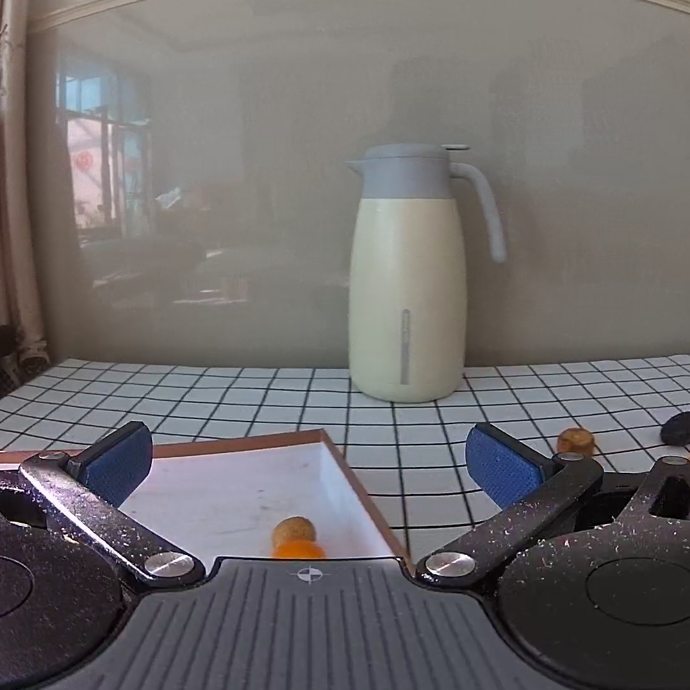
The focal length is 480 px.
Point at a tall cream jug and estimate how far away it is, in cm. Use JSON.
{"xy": [408, 269], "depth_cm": 47.0}
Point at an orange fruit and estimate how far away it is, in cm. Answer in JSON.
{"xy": [295, 550], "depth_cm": 24.9}
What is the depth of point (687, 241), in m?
0.543
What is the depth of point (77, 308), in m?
0.676
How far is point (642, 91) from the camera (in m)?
0.509
